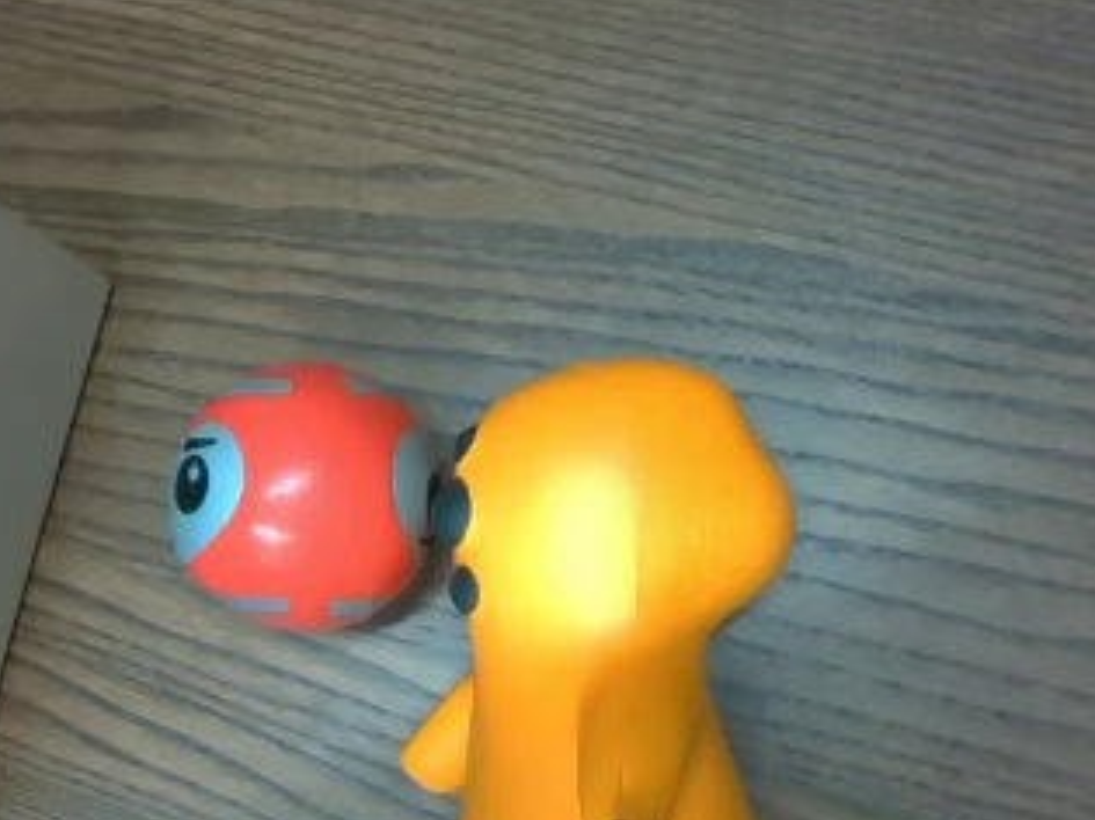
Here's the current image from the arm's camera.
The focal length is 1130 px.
[request] the depth at the red ball near 304,463 in centimeters?
[reply] 22.6 cm
[request] Please check if the red ball near 304,463's width goes beyond 9 cm.
[reply] no
[request] What distance separates the painted eye near 213,463 from the camera in centimeters?
[reply] 22.8 cm
